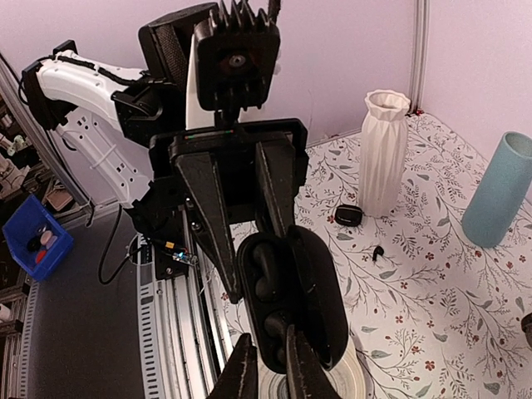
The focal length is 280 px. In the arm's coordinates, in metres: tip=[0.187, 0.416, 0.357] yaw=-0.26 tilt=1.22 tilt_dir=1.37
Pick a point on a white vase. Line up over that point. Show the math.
White vase: at (385, 126)
Going straight down, the gripper lands at: (312, 398)
Error right in the picture ≈ 0.157 m
Error up in the picture ≈ 0.317 m
Picture right, in the arm's axes = (cos(yaw), sin(yaw)) = (cos(-0.26), sin(-0.26)) = (0.966, -0.257)
Picture up, in the arm's axes = (-sin(yaw), cos(yaw)) = (0.257, 0.966)
Move = error right · picture right + error up · picture up = 0.157 · (0.966, -0.257) + 0.317 · (0.257, 0.966) = (0.233, 0.266) m
Goal = tip + move = (0.187, 0.416) + (0.233, 0.266) = (0.420, 0.682) m
Distance to move = √(0.233² + 0.266²) = 0.354 m
Lined up before moving (within 0.02 m)? 0.354 ≥ 0.02, so no
